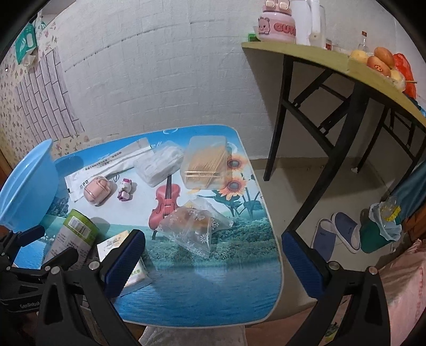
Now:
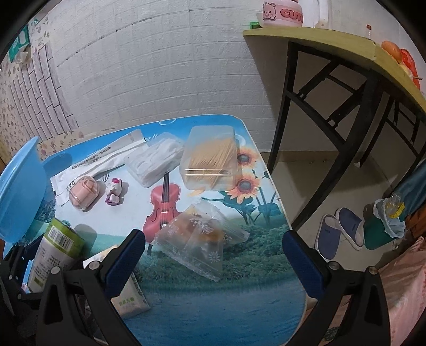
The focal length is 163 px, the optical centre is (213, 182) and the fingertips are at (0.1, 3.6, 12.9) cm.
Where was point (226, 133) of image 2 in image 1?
[219, 142]
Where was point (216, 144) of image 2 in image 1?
[211, 151]
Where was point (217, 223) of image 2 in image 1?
[208, 213]
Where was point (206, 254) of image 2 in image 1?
[198, 236]
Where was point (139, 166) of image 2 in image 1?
[146, 168]
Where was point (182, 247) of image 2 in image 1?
[180, 231]
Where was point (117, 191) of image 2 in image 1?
[128, 189]
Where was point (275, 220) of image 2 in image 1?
[257, 214]
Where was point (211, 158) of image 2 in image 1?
[206, 163]
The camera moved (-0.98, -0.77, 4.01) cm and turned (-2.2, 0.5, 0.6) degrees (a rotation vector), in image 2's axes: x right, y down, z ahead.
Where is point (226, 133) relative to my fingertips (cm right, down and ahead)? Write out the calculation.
Match in image 1: (219, 142)
Lens distortion: small
Without the rotation = (219, 142) rotated by (2.2, -0.5, -0.6) degrees = (217, 135)
Disparity in x = 217 - 226 = -9 px, too small to triangulate
Depth by eye ≈ 20.2 cm
Right of the camera ≈ 1.6 cm
Down from the camera ≈ -6.3 cm
Offset = (right, down, depth) - fingertips = (1.6, -6.3, 20.2) - (0.1, 3.6, 12.9) = (1.5, -9.9, 7.3) cm
Would closing now pinch that exact spot? no
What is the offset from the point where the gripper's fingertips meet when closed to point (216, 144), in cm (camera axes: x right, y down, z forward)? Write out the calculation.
Match in image 1: (211, 151)
Lens distortion: small
Without the rotation = (211, 151) rotated by (2.2, -0.5, -0.6) degrees = (209, 144)
Disparity in x = 209 - 216 = -7 px, too small to triangulate
Depth by eye ≈ 19.3 cm
Right of the camera = (x - centre x) × depth / focal length = (216 - 213) × 19.3 / 163 = 0.4 cm
Down from the camera = (y - centre y) × depth / focal length = (144 - 182) × 19.3 / 163 = -4.5 cm
Offset = (right, down, depth) - fingertips = (0.4, -4.5, 19.3) - (0.1, 3.6, 12.9) = (0.3, -8.1, 6.4) cm
Would closing now pinch that exact spot? no
